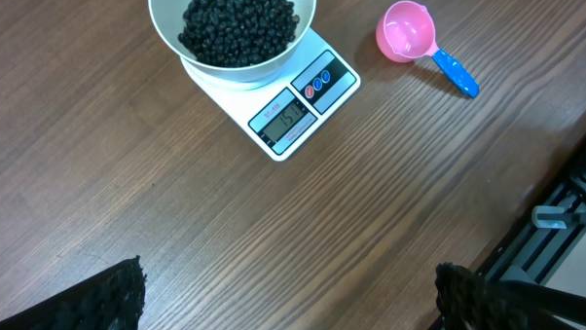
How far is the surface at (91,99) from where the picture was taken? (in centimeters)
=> Looking through the camera, the surface at (91,99) is about 39.7 cm away.
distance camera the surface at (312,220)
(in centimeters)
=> The depth of the surface at (312,220) is 38.2 cm.
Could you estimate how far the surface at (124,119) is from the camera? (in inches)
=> The distance between the lens and the surface at (124,119) is 15.5 in.
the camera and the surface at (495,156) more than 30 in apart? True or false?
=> False
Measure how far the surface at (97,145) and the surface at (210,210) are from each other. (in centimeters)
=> The surface at (210,210) lies at a distance from the surface at (97,145) of about 16.1 cm.
